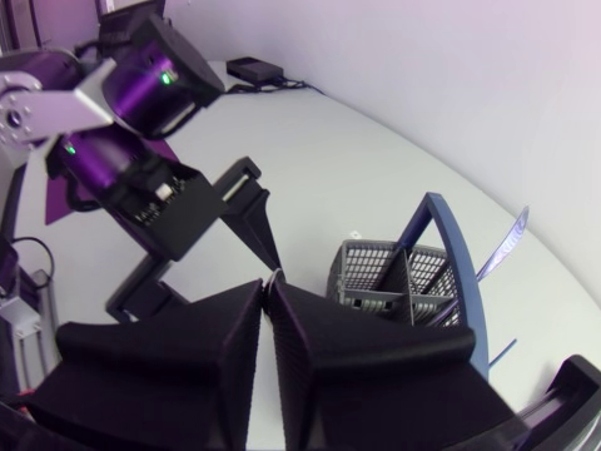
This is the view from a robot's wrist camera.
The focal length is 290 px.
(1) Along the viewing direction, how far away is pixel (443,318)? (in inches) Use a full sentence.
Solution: From the lens, pixel (443,318) is about 11.2 in away.
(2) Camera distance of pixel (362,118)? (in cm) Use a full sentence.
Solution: The camera is separated from pixel (362,118) by 79.1 cm.
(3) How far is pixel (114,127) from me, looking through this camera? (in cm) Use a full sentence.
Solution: In camera coordinates, pixel (114,127) has a depth of 14.7 cm.
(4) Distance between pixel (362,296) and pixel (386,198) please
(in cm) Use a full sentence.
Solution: In the real scene, pixel (362,296) and pixel (386,198) are separated by 31.4 cm, point to point.
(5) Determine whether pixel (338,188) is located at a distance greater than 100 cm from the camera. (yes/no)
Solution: No.
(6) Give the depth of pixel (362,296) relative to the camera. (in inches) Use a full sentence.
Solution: The z-distance from the camera to pixel (362,296) is 11.2 in.
